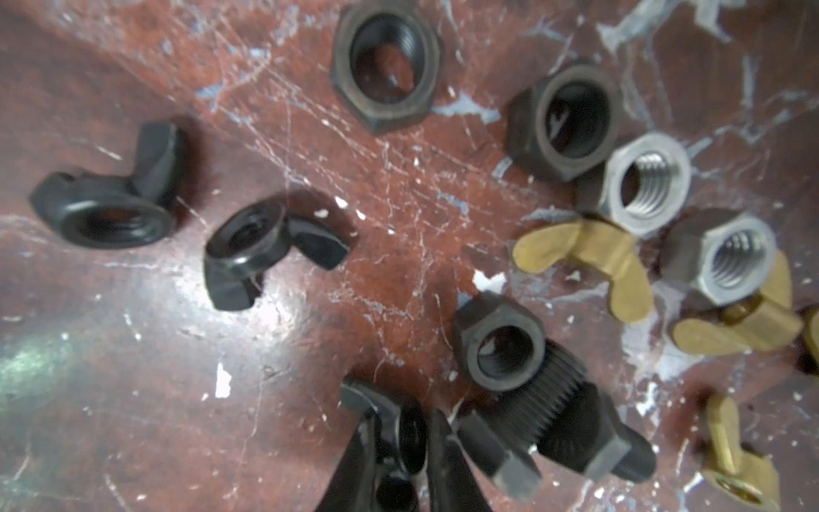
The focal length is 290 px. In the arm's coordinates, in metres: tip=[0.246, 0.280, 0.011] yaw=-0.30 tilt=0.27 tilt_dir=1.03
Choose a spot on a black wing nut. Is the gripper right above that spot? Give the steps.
Black wing nut: pixel (410, 438)
Going straight down, the gripper lands at: (395, 423)
Gap right in the picture ≈ 0.004 m
Gap up in the picture ≈ -0.001 m
Picture right, in the arm's axes = (cos(yaw), sin(yaw)) = (cos(-0.30), sin(-0.30)) = (0.955, -0.296)
Picture up, in the arm's axes = (-sin(yaw), cos(yaw)) = (0.296, 0.955)
Move = gap right × picture right + gap up × picture up = 0.004 × (0.955, -0.296) + (-0.001) × (0.296, 0.955) = (0.004, -0.002) m
Target = tip + move = (0.246, 0.280) + (0.004, -0.002) = (0.250, 0.278) m
Distance to move = √(0.004² + (-0.002)²) = 0.004 m
Lined up (within 0.02 m)? 0.004 < 0.02, so yes
